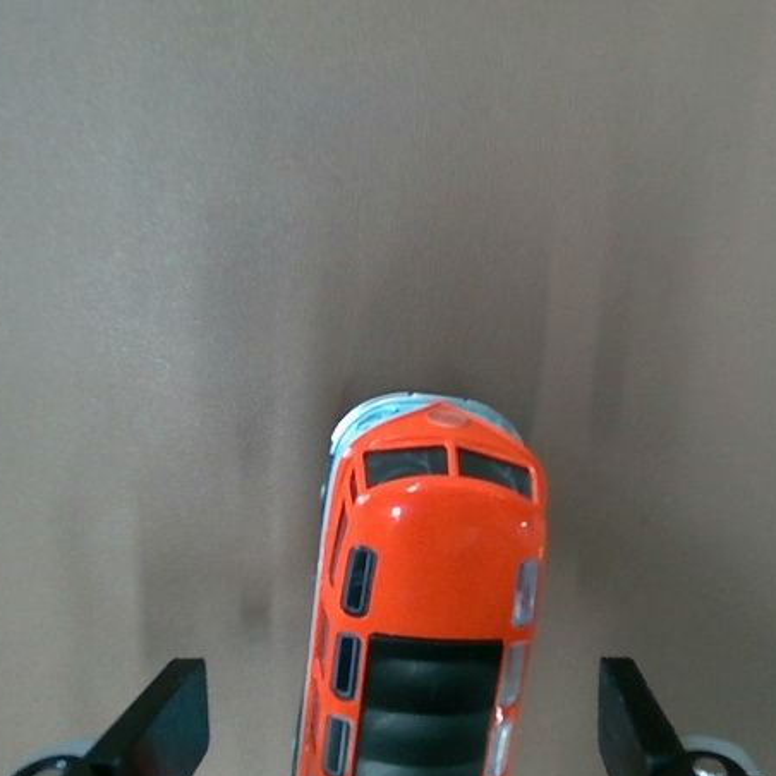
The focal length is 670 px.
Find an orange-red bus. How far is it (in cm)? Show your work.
Pixel: (431, 548)
Edges: (314, 603), (532, 628)
Size in pixels = sqrt((532 - 314)**2 + (628 - 603)**2) = 219 px
Physical size ~ 4.6 cm
Distance from the camera = focal length * physical size / size in pixels = 670 * 4.6 / 219 = 14.1 cm
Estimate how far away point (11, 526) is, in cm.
16.5
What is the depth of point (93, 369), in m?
0.163
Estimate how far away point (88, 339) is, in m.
0.161
